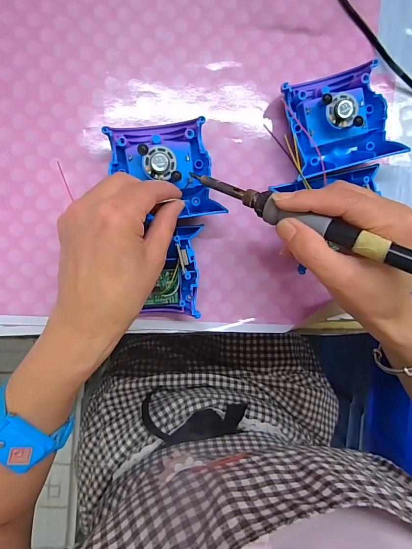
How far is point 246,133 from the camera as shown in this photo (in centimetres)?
31.3

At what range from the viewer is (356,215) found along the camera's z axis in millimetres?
213

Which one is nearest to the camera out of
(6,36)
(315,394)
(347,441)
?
(6,36)

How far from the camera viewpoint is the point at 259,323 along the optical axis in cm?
31.8

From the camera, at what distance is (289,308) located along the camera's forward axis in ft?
1.059

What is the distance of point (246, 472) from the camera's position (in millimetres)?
230

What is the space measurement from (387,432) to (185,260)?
0.719 m

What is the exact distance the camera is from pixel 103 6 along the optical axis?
298 millimetres

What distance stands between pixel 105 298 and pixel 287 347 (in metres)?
0.355

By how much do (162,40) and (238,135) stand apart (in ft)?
0.346

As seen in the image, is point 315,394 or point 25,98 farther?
point 315,394

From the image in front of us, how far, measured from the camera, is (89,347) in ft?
0.717

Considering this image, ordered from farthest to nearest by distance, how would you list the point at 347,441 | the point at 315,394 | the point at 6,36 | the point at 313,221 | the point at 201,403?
the point at 347,441
the point at 315,394
the point at 201,403
the point at 6,36
the point at 313,221

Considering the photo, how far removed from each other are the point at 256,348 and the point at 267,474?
0.878ft

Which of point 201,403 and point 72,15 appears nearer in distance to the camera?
point 72,15

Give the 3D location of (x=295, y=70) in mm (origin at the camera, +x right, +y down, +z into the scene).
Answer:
(83, -189, 315)

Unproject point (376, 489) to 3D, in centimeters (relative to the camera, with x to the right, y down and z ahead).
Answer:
(11.0, 13.9, 22.0)

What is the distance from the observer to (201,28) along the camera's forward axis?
11.99 inches

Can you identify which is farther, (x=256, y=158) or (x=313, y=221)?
(x=256, y=158)

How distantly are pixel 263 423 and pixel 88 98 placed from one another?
405mm

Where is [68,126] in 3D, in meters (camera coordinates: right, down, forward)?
(-0.121, -0.131, 0.301)

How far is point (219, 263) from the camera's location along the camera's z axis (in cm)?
32.0

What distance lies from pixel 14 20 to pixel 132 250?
248 mm
